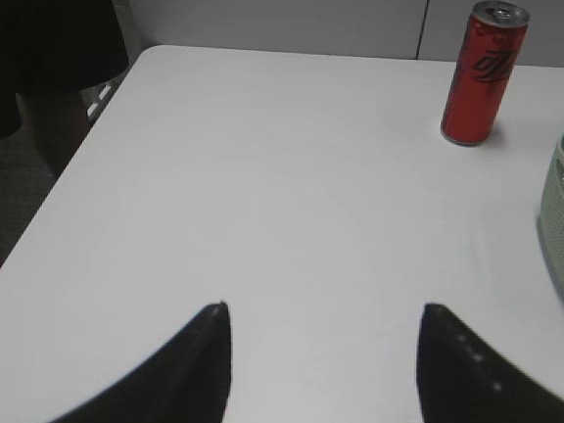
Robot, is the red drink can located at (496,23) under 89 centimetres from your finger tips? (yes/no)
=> yes
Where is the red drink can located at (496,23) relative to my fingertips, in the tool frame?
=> right by 16.4 centimetres, up by 7.3 centimetres, forward by 37.9 centimetres
